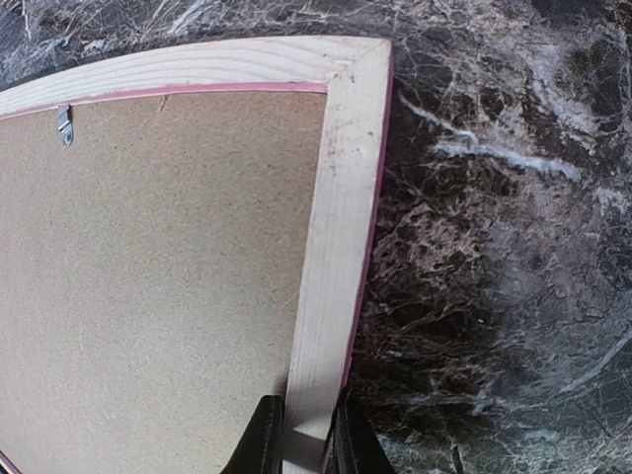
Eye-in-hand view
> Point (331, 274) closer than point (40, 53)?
yep
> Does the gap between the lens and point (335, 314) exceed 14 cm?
nope
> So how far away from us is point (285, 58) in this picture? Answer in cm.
9 cm
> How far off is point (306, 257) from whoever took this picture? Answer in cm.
9 cm
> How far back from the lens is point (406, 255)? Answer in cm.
9 cm
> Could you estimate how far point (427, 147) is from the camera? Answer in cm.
9 cm
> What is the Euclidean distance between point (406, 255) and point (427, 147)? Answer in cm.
3 cm
